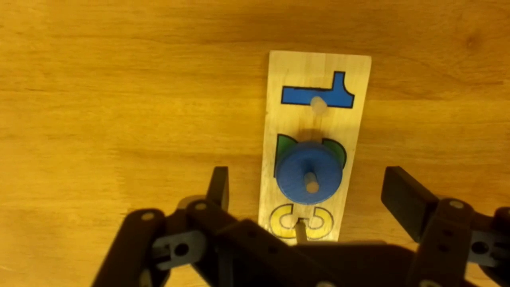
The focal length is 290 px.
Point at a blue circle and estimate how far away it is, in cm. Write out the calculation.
Location: (308, 158)
Opposite edges: (283, 193), (334, 154)
Size in the image = sqrt((334 - 283)^2 + (193 - 154)^2) = 64 px
True size: about 3.7 cm
Distance = focal length * true size / size in the image = 290 * 3.7 / 64 = 16.8 cm
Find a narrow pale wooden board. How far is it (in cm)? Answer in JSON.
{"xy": [300, 69], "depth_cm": 16.1}
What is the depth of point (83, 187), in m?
0.196
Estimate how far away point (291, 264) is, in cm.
7.6
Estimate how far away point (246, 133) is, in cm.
17.8
